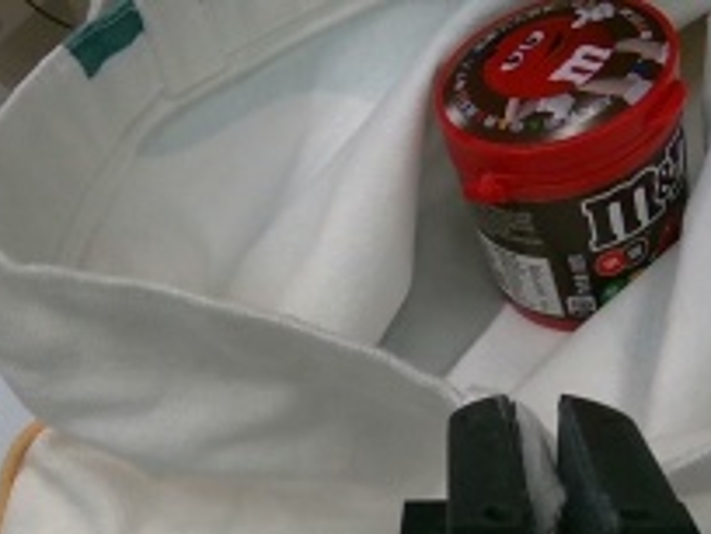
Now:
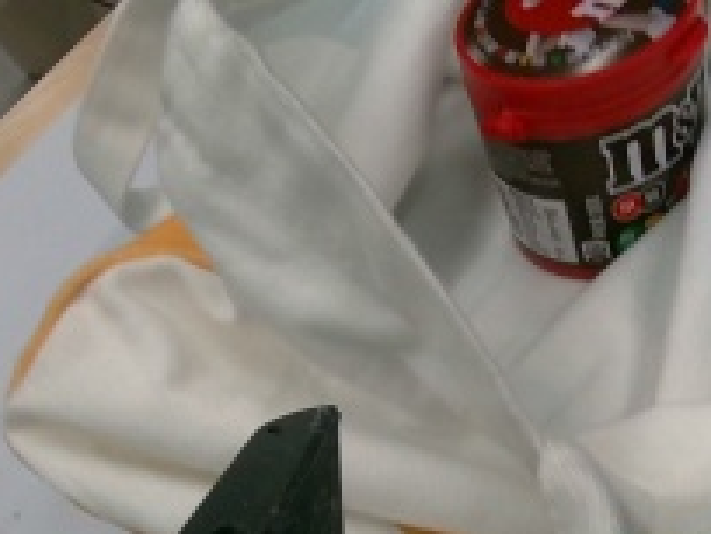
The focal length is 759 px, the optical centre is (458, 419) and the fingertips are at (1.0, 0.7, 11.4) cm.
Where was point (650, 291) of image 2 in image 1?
[634, 341]
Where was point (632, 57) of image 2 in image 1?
[610, 121]
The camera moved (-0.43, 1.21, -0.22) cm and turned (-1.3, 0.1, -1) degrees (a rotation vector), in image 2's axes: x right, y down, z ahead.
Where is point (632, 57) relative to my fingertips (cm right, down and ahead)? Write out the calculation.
Match in image 1: (610, 121)
Lens distortion: small
Corrected for the turn = (610, 121) rotated by (1.3, -0.1, 1) degrees = (615, 104)
Shift in y = 104 − 57 = 47 px
Pixels from centre = 104 − 419 = -315 px
Depth = (focal length × move down − pixels from centre × move ahead) ÷ shift = (759 × 1.21 − (-315) × (-0.22)) ÷ 47 = (918.39 − 69.3) ÷ 47 = 849.09 ÷ 47 = 18.1 cm
Right of the camera = (x − centre x) × depth ÷ focal length = (632 − 458) × 18.1 ÷ 759 = 4.1 cm
Down from the camera = (y − centre y) × depth ÷ focal length = (57 − 419) × 18.1 ÷ 759 = -8.6 cm
Offset = (right, down, depth) − fingertips = (4.1, -8.6, 18.1) − (1.0, 0.7, 11.4) = (3.1, -9.3, 6.7) cm
Would the fingertips close on that exact spot? no
